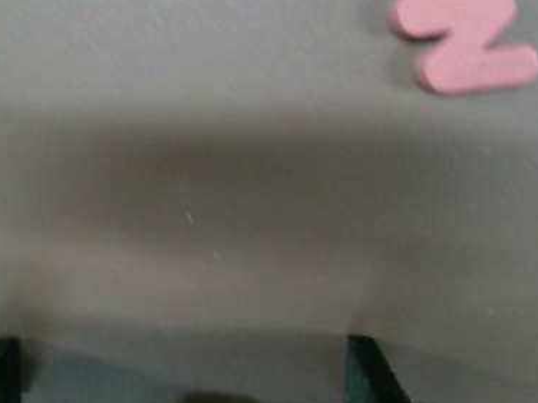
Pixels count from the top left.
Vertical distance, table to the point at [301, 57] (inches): 0
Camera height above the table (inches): 5
